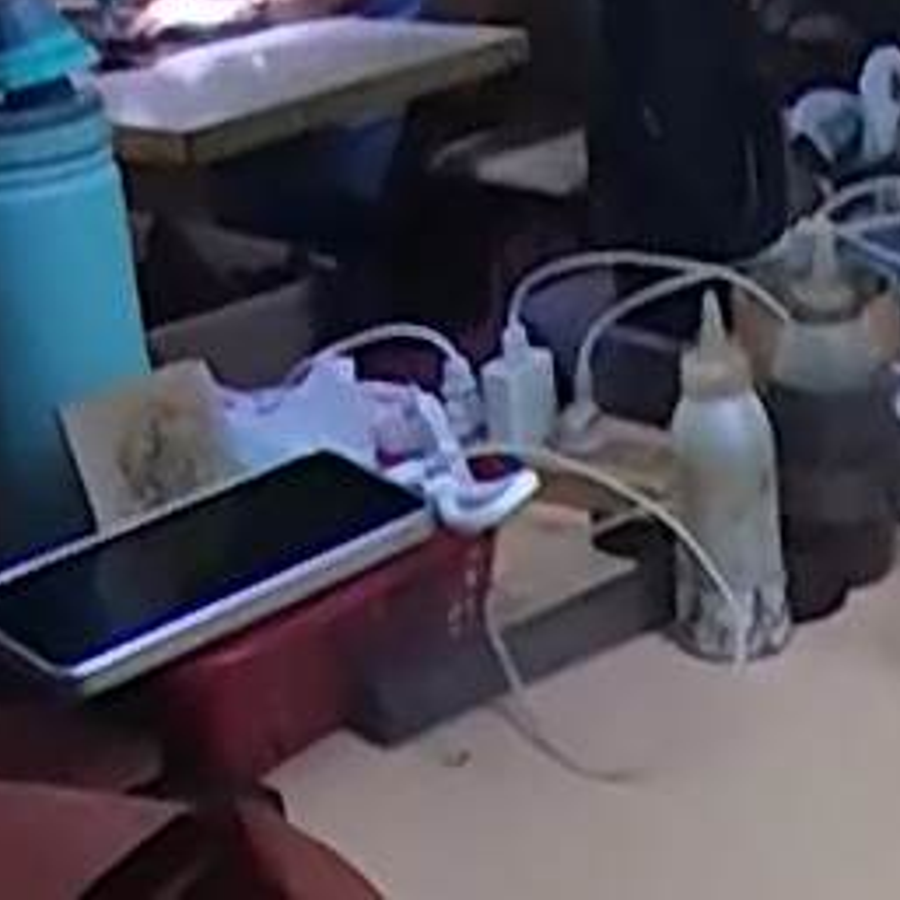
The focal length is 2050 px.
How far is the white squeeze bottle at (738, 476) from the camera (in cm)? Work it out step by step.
Edges: (712, 291), (719, 661)
Physical size ≈ 14.3 cm
Apparent size = √((719 − 712)² + (661 − 291)²) = 370 px
Depth = focal length × physical size / apparent size = 2050 × 14.3 / 370 = 79.2 cm
